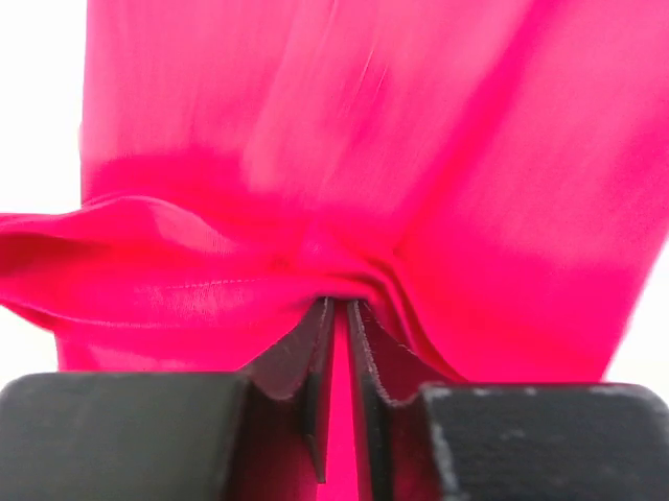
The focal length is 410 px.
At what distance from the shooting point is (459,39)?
13.1 centimetres

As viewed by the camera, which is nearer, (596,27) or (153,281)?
(596,27)

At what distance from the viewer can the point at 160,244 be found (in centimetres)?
15.3

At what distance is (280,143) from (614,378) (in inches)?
6.04

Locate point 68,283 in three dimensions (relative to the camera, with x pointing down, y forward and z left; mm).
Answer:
(10, 162, 109)

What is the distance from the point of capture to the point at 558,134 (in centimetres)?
13.7

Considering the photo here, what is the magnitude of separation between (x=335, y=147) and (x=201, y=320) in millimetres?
82

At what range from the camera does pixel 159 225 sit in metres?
0.150

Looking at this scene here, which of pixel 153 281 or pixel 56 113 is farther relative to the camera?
pixel 56 113

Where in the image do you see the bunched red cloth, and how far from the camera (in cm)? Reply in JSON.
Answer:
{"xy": [314, 136], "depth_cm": 14.4}

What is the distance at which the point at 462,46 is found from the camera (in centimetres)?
13.1

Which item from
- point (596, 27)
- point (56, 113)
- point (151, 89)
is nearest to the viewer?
point (596, 27)

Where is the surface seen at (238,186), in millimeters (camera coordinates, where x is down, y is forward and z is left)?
(-26, 151, 38)

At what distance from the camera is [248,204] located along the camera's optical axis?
152 millimetres

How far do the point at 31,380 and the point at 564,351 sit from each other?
0.165m

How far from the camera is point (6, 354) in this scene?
0.737ft

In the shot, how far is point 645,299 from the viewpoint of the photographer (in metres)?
0.146

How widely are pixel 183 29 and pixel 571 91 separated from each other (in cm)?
13.5
